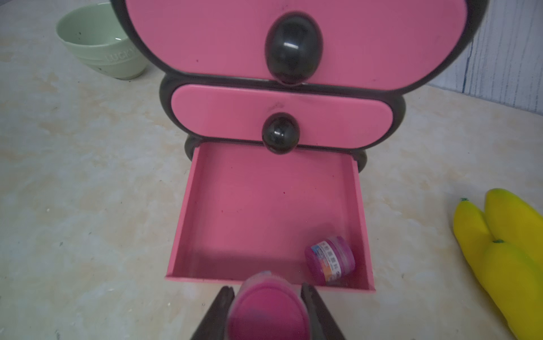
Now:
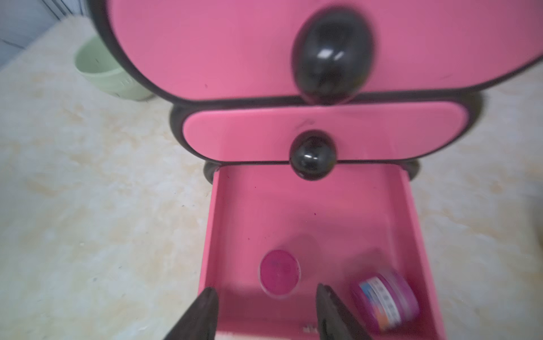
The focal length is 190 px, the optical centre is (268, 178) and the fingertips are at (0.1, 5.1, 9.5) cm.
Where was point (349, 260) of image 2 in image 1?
[306, 231]
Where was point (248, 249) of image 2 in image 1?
[221, 220]
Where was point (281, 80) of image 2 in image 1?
[257, 66]
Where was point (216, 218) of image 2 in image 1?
[193, 189]
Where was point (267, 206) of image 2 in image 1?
[240, 185]
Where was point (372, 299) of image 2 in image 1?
[319, 256]
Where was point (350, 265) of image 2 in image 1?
[305, 234]
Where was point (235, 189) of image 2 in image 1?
[213, 167]
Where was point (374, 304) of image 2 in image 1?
[320, 258]
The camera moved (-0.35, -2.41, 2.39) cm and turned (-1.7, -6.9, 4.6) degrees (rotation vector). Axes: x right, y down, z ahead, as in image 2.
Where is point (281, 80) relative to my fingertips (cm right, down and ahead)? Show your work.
In image 1: (257, 66)
Lens distortion: small, but non-square pixels can throw off triangulation
Estimated depth ≈ 8.3 cm
Right of the camera ≈ 0.6 cm
Down from the camera ≈ -4.0 cm
Offset = (right, down, depth) − fingertips = (0.6, -4.0, 8.3) − (0.1, 5.1, 9.5) = (0.5, -9.1, -1.2) cm
Between the fingers? no
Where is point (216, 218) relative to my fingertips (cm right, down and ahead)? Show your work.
In image 1: (193, 189)
Lens distortion: small
Without the rotation = (193, 189) rotated by (1.7, 6.9, -4.6) degrees = (219, 188)
Disparity in y = 188 − 218 = -30 px
Pixels from centre = 188 − 178 = 10 px
Depth = (focal length × move down − pixels from centre × move ahead) ÷ disparity = (190 × (-2.41) − 10 × 2.39) ÷ (-30) = (-457.9 − 23.9) ÷ (-30) = -481.8 ÷ (-30) = 16.1 cm
Right of the camera ≈ -4.4 cm
Down from the camera ≈ 3.1 cm
Offset = (right, down, depth) − fingertips = (-4.4, 3.1, 16.1) − (0.1, 5.1, 9.5) = (-4.5, -2.0, 6.6) cm
Between the fingers? no
